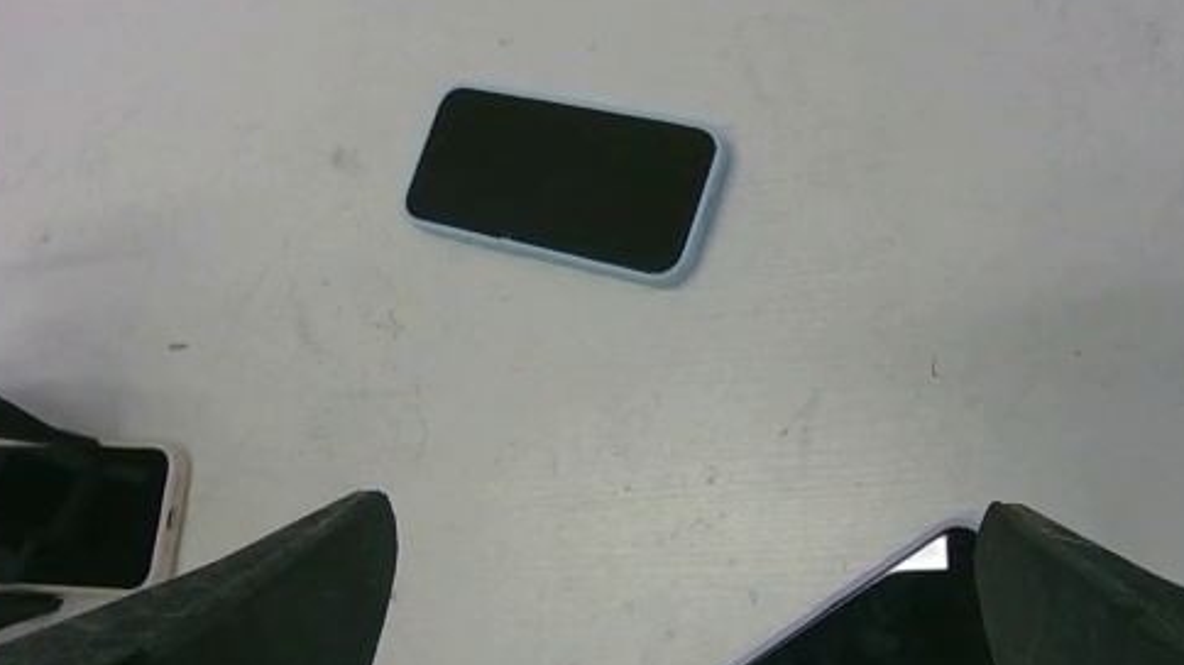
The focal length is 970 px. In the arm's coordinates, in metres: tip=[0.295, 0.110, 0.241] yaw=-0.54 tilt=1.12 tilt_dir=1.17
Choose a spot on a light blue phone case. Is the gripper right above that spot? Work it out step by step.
Light blue phone case: at (678, 270)
Spot straight below the gripper: (865, 587)
Error right in the image ≈ -0.075 m
Error up in the image ≈ 0.136 m
Image right, in the arm's axes = (cos(yaw), sin(yaw)) = (cos(-0.54), sin(-0.54)) = (0.858, -0.514)
Image up, in the arm's axes = (-sin(yaw), cos(yaw)) = (0.514, 0.858)
Move = error right × image right + error up × image up = -0.075 × (0.858, -0.514) + 0.136 × (0.514, 0.858) = (0.006, 0.155) m
New position = tip + move = (0.295, 0.110) + (0.006, 0.155) = (0.301, 0.265) m
Distance to move = √(0.006² + 0.155²) = 0.155 m
Lined up (within 0.02 m)? 0.155 ≥ 0.02, so no
